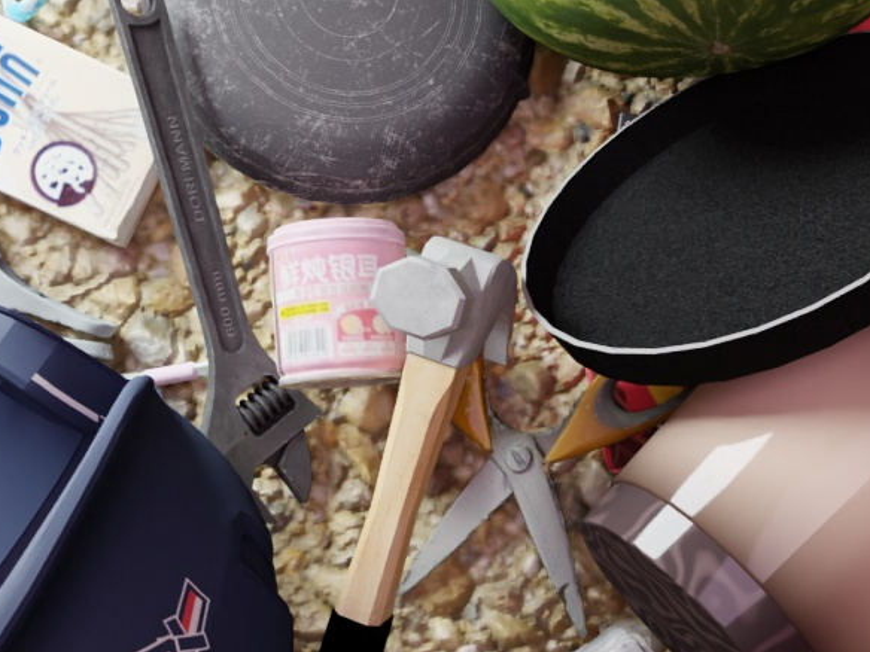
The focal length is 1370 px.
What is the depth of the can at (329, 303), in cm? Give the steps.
Opposite edges: (336, 218), (336, 386)
Actual size ≈ 8.2 cm
Apparent size = 386 − 218 = 168 px
Depth = focal length × actual size / apparent size = 1370 × 8.2 / 168 = 66.9 cm
